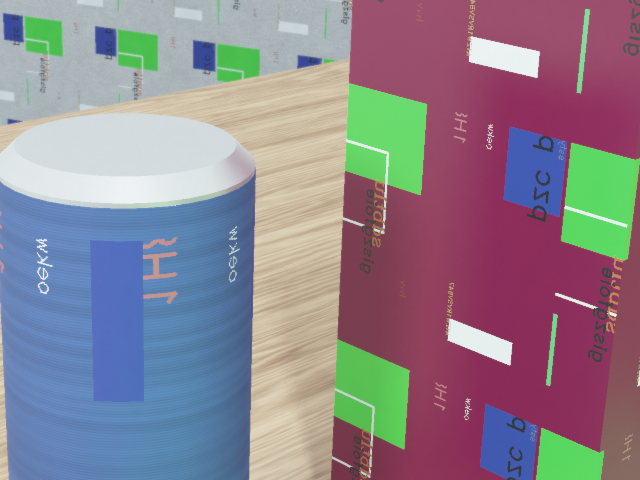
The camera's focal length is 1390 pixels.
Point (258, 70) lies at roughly 115.4 in from the camera.
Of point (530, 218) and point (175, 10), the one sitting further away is point (175, 10).
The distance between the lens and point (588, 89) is 11.7 in.
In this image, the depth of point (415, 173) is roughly 13.3 in.
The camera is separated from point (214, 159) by 10.8 in.
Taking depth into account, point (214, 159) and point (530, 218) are 3.2 in apart.
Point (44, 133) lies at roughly 11.3 in from the camera.
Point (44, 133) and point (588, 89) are 4.5 in apart.
